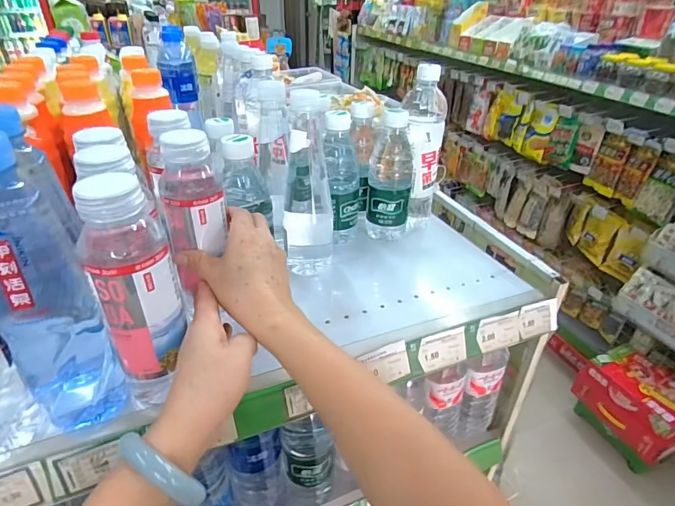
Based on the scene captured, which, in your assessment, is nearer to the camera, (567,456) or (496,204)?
(567,456)

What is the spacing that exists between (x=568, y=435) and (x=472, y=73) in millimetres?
1820

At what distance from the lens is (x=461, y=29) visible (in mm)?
2234

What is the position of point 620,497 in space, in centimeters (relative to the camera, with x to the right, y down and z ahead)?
(115.3, 99.6, 169.9)

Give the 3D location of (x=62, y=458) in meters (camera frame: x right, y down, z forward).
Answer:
(-0.211, 0.158, 0.320)

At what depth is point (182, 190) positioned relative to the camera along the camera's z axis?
36.9 cm

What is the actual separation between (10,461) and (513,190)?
7.059ft

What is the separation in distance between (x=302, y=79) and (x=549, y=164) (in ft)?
4.592

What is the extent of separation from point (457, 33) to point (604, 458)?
2161 mm

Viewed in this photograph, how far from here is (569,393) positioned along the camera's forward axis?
6.201 feet

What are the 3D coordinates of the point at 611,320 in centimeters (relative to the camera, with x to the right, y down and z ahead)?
(115.6, 28.5, 176.0)

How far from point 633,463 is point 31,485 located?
6.657 ft

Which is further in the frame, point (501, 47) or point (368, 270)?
point (501, 47)

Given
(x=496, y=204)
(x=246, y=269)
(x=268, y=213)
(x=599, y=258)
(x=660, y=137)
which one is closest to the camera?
(x=246, y=269)

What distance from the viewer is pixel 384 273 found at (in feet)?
1.766

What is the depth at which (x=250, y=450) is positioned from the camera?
18.45 inches

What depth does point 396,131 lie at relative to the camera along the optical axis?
1.749 feet

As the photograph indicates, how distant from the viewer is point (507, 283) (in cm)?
51.2

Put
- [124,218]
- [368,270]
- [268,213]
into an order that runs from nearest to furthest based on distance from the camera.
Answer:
[124,218] → [268,213] → [368,270]

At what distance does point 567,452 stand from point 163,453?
215.6 cm

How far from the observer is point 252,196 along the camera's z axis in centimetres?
45.0

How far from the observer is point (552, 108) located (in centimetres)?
177.1

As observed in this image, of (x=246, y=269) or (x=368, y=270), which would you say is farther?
(x=368, y=270)
